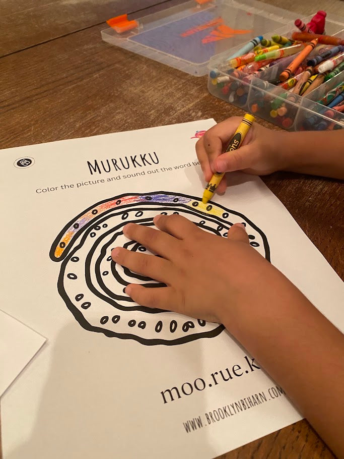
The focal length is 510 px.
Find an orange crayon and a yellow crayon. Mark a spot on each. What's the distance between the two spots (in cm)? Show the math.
Orange crayon: at (298, 60), depth ~ 57.2 cm
Yellow crayon: at (230, 148), depth ~ 46.1 cm
Gap across the image ~ 14.5 cm
Depth gap = 57.2 - 46.1 = 11.1 cm
Distance = sqrt(gap across the image**2 + depth gap**2) = sqrt(14.5**2 + 11.1**2) = 18.3 cm
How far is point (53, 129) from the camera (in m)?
0.515
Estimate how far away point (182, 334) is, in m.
0.363
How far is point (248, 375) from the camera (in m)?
0.348
